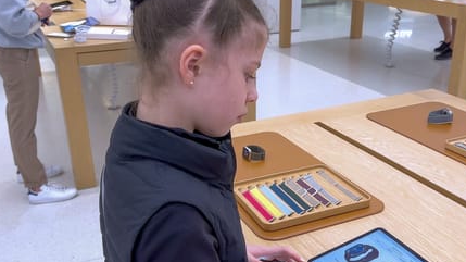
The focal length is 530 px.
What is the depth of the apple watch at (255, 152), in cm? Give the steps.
Edge pixels: (242, 153), (265, 153)
True size: about 5.7 cm
Apparent size = 265 - 242 = 23 px
Distance from the camera = focal length * true size / apparent size = 530 * 5.7 / 23 = 131.3 cm
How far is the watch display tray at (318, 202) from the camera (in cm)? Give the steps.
Edge pixels: (247, 212), (355, 184)
True size: about 23.3 cm
Apparent size = sqrt((355 - 247)^2 + (212 - 184)^2) = 112 px
Distance from the camera = focal length * true size / apparent size = 530 * 23.3 / 112 = 110.3 cm
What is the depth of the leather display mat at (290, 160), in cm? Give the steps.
Edge pixels: (237, 202), (383, 203)
True size: about 34.7 cm
Apparent size = sqrt((383 - 237)^2 + (203 - 202)^2) = 146 px
Distance from the camera = focal length * true size / apparent size = 530 * 34.7 / 146 = 126.0 cm
